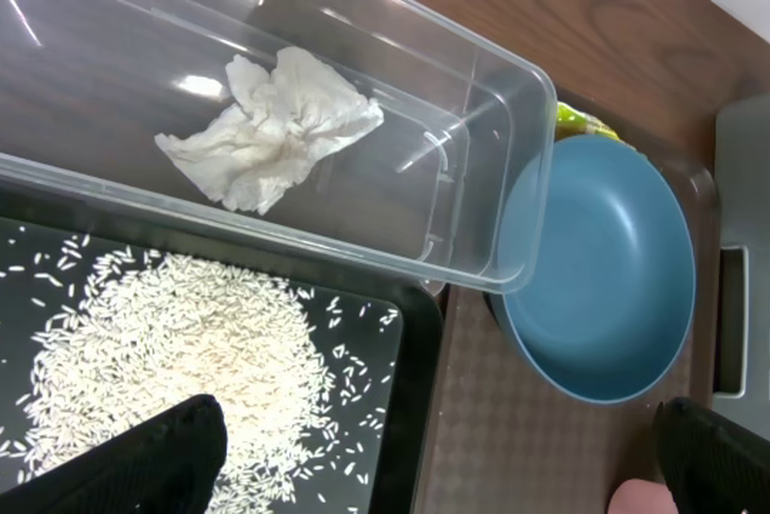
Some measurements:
Facing the same way as the lens, would the black tray at pixel (54, 216) be off to your left or right?
(A) right
(B) left
Answer: B
Would the rice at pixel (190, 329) survive a crop that discards the left half of the image?
(A) no
(B) yes
Answer: A
If you stood beside the camera facing the same way as the lens, which side is the black tray at pixel (54, 216) on, right or left?
(A) left
(B) right
Answer: A
Suppose a half-photo thumbnail must include the rice. Which half, left or right, should it show?
(A) right
(B) left
Answer: B
